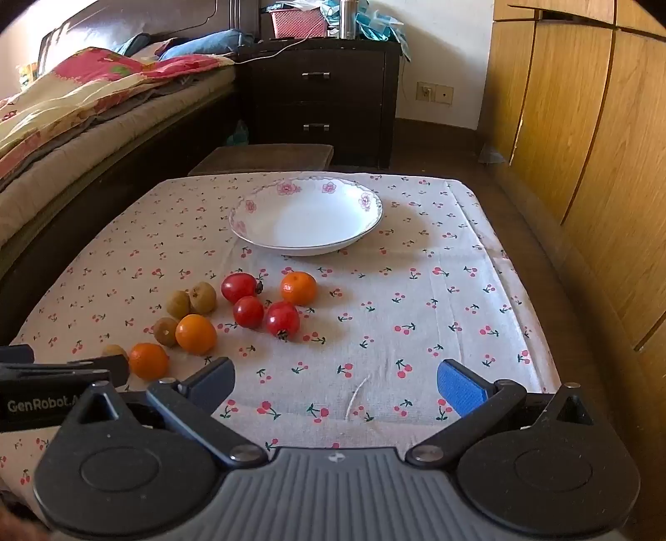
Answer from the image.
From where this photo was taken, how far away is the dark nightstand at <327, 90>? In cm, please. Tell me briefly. From the viewpoint of this photo, the dark nightstand at <327, 90> is 91.2 centimeters away.
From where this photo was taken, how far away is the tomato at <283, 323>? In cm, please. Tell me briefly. From the viewpoint of this photo, the tomato at <283, 323> is 25.1 centimeters away.
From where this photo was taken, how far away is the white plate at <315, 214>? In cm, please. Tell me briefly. From the viewpoint of this photo, the white plate at <315, 214> is 40.1 centimeters away.
